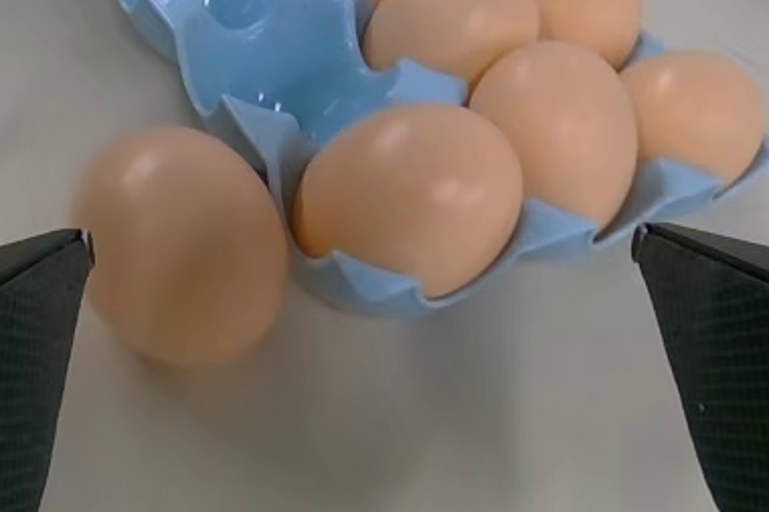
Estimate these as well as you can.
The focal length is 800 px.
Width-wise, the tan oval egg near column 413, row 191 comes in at 41 millimetres.
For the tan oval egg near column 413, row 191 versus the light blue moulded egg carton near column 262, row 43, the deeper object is the light blue moulded egg carton.
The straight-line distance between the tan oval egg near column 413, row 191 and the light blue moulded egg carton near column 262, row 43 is 84 millimetres.
